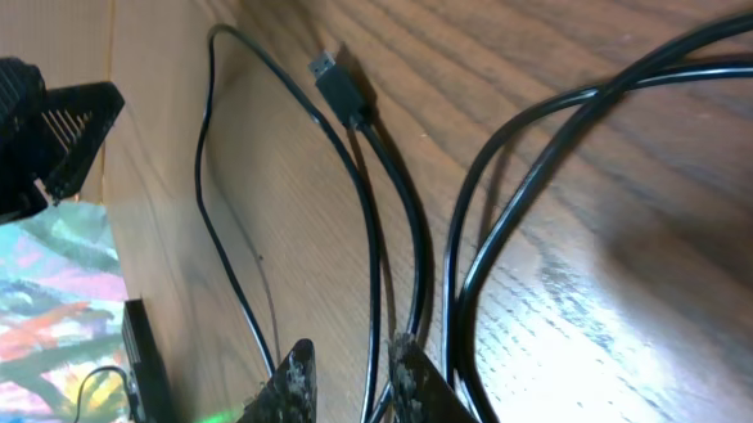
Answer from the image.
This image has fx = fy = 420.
### Please state whether the wooden side board at pixel (617, 346) is down or up from the black plug in the image frame.
down

### Tell me if the wooden side board at pixel (617, 346) is on the left or right side of the fingertips as seen in the image.
right

### Picture the gripper moving 90 millimetres forward the way it points: would its fingertips end up short of the black plug? (yes/no)
yes

### Look at the wooden side board at pixel (617, 346). Is the black plug farther from the camera than that, or closer?
farther

### Across the image, toward the black plug, which way does the wooden side board at pixel (617, 346) need to go? Left or right?
left

